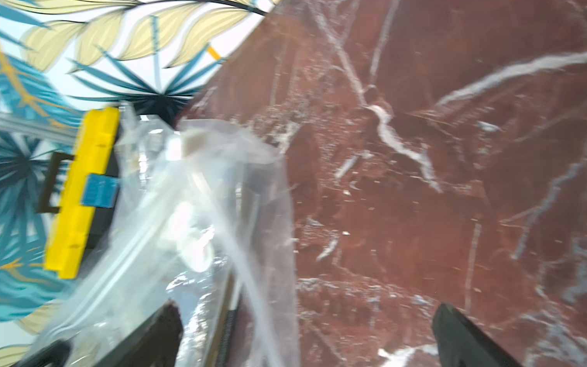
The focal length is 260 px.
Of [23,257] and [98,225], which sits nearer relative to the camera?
[98,225]

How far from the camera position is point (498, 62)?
200 millimetres

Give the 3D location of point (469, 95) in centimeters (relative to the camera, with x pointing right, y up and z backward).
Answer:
(15.0, 7.0, -21.1)

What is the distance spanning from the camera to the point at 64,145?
80.0cm

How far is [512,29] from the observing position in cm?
19.6

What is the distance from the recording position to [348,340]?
25.5 cm

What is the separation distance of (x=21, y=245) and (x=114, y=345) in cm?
44.1

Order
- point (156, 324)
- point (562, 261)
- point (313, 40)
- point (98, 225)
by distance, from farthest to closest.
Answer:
point (98, 225)
point (313, 40)
point (562, 261)
point (156, 324)

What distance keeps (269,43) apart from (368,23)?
209mm

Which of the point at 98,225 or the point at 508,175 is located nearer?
the point at 508,175

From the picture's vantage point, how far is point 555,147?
0.553 feet

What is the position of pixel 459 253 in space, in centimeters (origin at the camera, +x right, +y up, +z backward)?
(12.9, -5.0, -20.0)

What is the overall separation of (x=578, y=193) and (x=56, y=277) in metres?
0.99

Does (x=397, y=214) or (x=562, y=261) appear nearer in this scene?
(x=562, y=261)

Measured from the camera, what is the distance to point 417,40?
25.3 centimetres

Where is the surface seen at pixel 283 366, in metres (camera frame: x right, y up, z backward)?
(-0.010, -0.191, -0.306)

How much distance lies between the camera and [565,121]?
0.17 metres

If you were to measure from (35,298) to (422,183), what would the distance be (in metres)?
0.91

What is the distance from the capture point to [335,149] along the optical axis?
0.31 m

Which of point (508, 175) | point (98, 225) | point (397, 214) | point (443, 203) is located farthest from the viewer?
point (98, 225)

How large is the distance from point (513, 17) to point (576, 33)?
0.145 feet

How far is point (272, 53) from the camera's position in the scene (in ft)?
1.45
